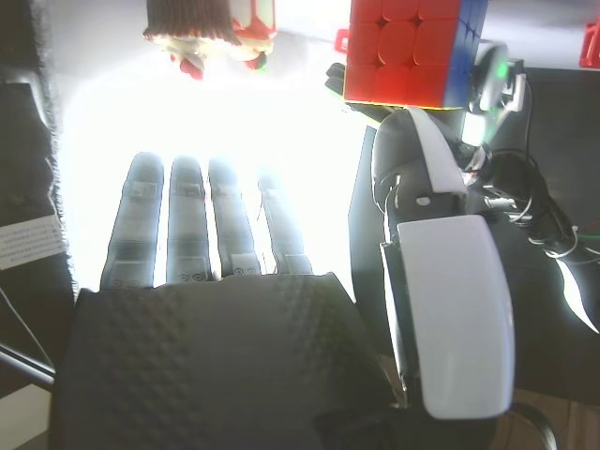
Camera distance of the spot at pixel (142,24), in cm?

33.1 centimeters.

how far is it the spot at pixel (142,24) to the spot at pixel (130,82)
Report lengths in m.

0.067 meters.

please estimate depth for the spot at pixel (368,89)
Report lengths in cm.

25.7 centimeters.

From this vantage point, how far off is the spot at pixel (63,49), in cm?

28.8 centimeters.

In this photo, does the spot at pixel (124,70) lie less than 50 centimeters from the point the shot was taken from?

Yep.

